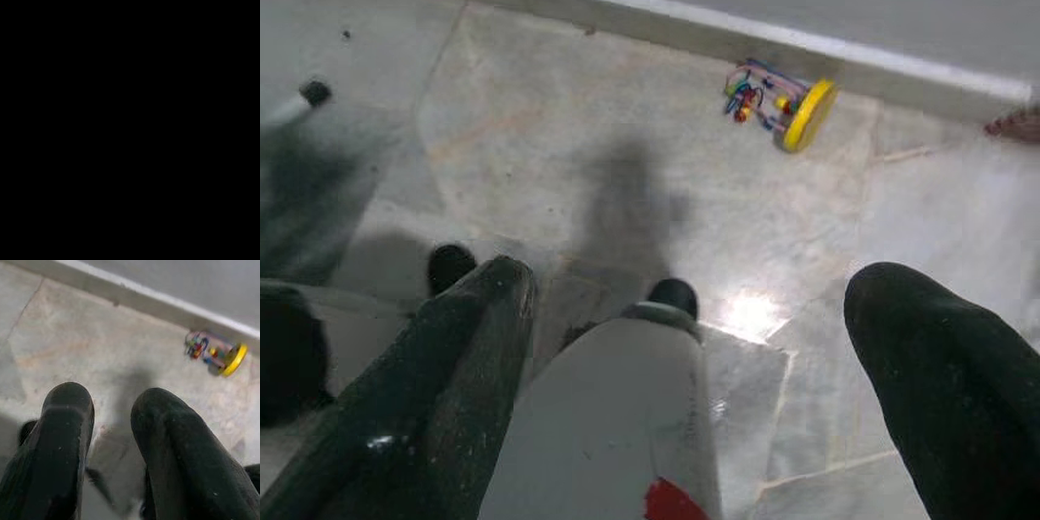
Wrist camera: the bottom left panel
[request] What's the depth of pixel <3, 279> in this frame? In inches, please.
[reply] The camera is 24.5in from pixel <3, 279>.
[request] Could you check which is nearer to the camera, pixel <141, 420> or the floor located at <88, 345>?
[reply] That's pixel <141, 420>.
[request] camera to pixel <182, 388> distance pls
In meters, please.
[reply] The depth is 0.735m.
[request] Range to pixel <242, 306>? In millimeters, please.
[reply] It's about 626mm away.
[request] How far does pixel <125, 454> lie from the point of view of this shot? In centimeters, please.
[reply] 67.6cm, roughly.
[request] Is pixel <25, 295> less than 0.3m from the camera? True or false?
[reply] False.
